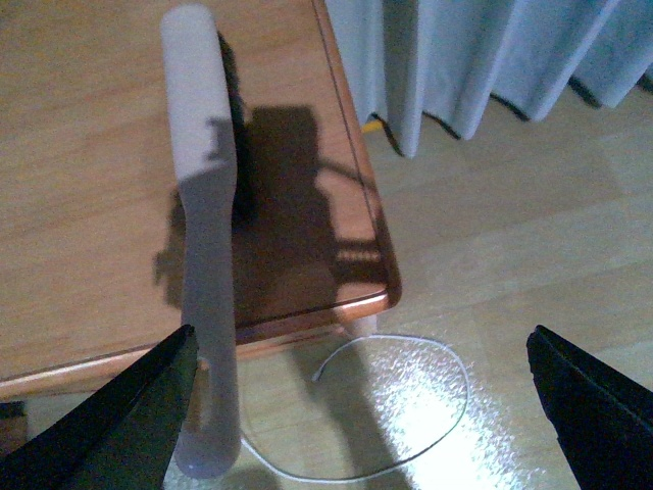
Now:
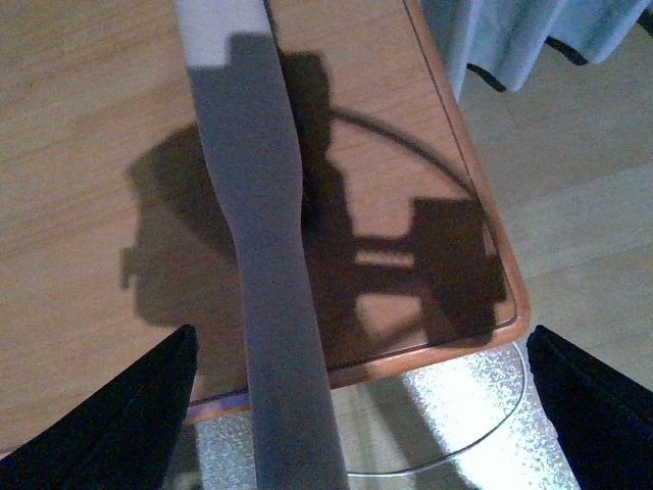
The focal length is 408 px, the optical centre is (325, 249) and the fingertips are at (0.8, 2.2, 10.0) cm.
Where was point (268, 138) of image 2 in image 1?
[215, 156]
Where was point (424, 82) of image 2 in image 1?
[340, 122]
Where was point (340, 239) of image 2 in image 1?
[267, 231]
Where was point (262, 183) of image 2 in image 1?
[207, 184]
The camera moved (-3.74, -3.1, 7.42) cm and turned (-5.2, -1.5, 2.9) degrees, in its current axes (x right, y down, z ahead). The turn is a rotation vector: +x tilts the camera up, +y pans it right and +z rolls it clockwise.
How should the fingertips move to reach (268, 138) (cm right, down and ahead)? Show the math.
In image 1: (215, 156)
Lens distortion: small
With the camera's turn undone = (215, 156) rotated by (5.2, 1.5, -2.9) degrees = (218, 123)
Parallax in x = 218 - 268 = -50 px
Pixels from centre = 218 - 325 = -107 px
Depth = (focal length * move right - pixels from centre * move ahead) / parallax = (408 * (-3.74) - (-107) * 7.42) / (-50) = (-1525.92 - (-793.94)) / (-50) = -731.98 / (-50) = 14.6 cm
Right of the camera = (x - centre x) * depth / focal length = (268 - 325) * 14.6 / 408 = -2.0 cm
Down from the camera = (y - centre y) * depth / focal length = (138 - 249) * 14.6 / 408 = -4.0 cm
From the fingertips = (right, down, depth) - fingertips = (-2.0, -4.0, 14.6) - (0.8, 2.2, 10.0) = (-2.8, -6.2, 4.6) cm
Would the fingertips close on that exact spot? no
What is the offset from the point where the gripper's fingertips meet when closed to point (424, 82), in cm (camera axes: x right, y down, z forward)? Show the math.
In image 1: (340, 122)
Lens distortion: small
With the camera's turn undone = (340, 122) rotated by (5.2, 1.5, -2.9) degrees = (344, 79)
Parallax in x = 344 - 424 = -80 px
Pixels from centre = 344 - 325 = 19 px
Depth = (focal length * move right - pixels from centre * move ahead) / parallax = (408 * (-3.74) - 19 * 7.42) / (-80) = (-1525.92 - 140.98) / (-80) = -1666.9 / (-80) = 20.8 cm
Right of the camera = (x - centre x) * depth / focal length = (424 - 325) * 20.8 / 408 = 5.0 cm
Down from the camera = (y - centre y) * depth / focal length = (82 - 249) * 20.8 / 408 = -8.5 cm
From the fingertips = (right, down, depth) - fingertips = (5.0, -8.5, 20.8) - (0.8, 2.2, 10.0) = (4.2, -10.7, 10.8) cm
Would the fingertips close on that exact spot? no
